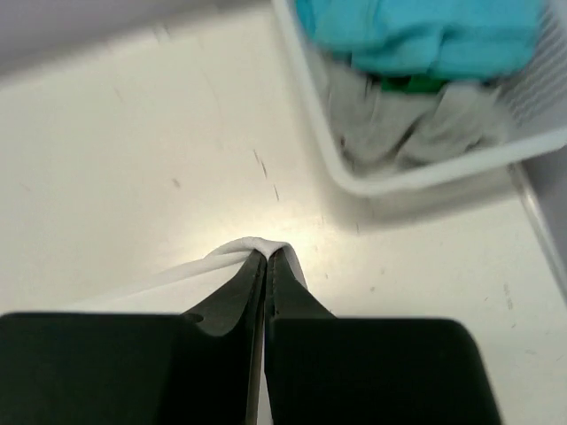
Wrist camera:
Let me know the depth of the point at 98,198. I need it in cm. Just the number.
43.8

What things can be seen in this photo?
There is a two-fingered gripper, a piece of white fabric, and a basket with folded cloths in it, all over a pale surface.

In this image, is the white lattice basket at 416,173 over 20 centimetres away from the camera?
yep

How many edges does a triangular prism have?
Nine edges

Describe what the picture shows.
A gripper pinches some white fabric above a pale surface, with a basket of cloths nearby.

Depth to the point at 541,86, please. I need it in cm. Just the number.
35.5

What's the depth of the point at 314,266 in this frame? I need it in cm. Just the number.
39.4

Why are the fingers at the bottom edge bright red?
They aren't red; they are black.

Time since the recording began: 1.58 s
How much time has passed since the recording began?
1.58 seconds have passed since the recording began.

